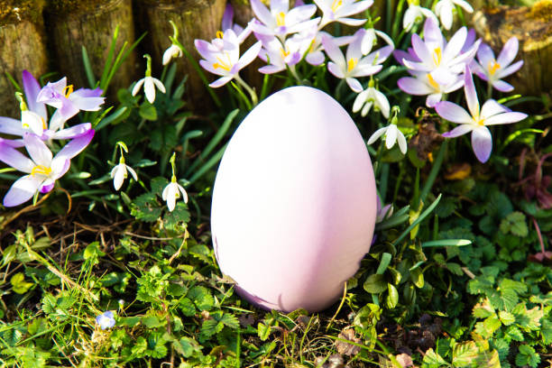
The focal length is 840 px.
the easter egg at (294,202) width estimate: 9.8 cm
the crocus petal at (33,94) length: 3.5 cm
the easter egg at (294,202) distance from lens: 49.6 cm
